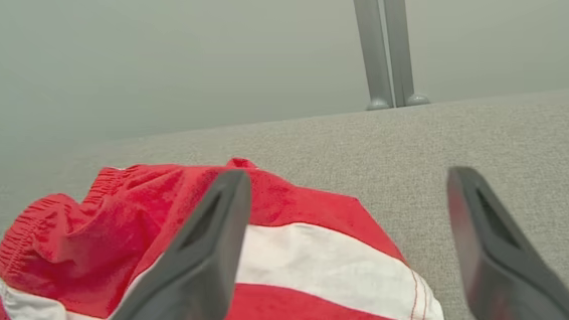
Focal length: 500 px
the surface at (386, 12) depth estimate	732 millimetres.
additional distance the surface at (526, 187) beyond the surface at (551, 288)	266 millimetres.
the surface at (133, 218) depth value	286 millimetres.
depth to the surface at (32, 244)	278 millimetres.
the surface at (552, 300) ↔ the surface at (386, 12) distance	714 millimetres.
camera range to the surface at (205, 154)	505 millimetres.
